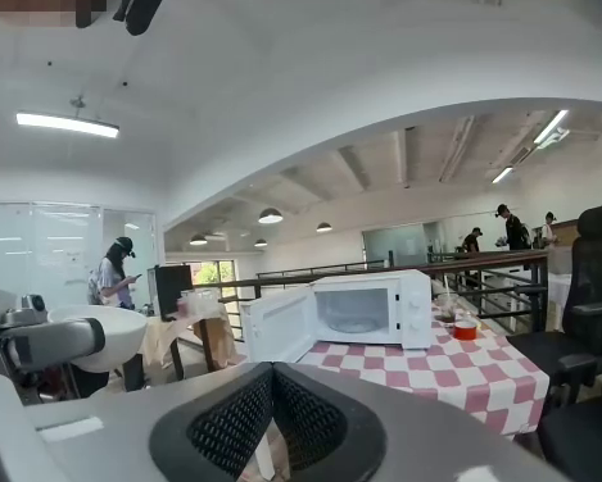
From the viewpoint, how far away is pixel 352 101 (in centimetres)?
156.6

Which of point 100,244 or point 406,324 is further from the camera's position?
point 100,244

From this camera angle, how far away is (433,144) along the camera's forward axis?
4.00 m

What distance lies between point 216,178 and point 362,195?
5128mm

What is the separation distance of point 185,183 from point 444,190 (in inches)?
260.97

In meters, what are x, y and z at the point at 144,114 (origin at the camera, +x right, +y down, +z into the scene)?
(-2.208, -1.945, 2.064)

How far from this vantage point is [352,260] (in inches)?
245.39

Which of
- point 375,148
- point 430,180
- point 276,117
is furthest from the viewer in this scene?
point 430,180

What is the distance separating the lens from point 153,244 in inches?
111.48

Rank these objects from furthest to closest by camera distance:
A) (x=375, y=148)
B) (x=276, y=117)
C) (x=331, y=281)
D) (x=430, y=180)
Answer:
(x=430, y=180) > (x=375, y=148) > (x=276, y=117) > (x=331, y=281)

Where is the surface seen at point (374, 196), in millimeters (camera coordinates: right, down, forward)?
(2385, -1450, 6219)

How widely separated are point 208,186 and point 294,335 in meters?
2.45

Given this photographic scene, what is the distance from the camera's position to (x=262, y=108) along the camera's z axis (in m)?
2.04

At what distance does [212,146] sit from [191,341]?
10.371ft

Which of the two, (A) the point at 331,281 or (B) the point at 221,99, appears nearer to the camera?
(A) the point at 331,281

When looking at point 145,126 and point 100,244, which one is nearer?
point 100,244

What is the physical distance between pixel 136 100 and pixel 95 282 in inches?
95.22

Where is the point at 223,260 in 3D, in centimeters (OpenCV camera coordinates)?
(-239.0, 60.2, 569.3)

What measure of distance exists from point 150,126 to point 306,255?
5.40m

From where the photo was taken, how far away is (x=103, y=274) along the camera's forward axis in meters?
1.29

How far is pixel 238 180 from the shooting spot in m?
2.16

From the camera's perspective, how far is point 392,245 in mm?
6193

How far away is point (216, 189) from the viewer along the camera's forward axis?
235.0cm
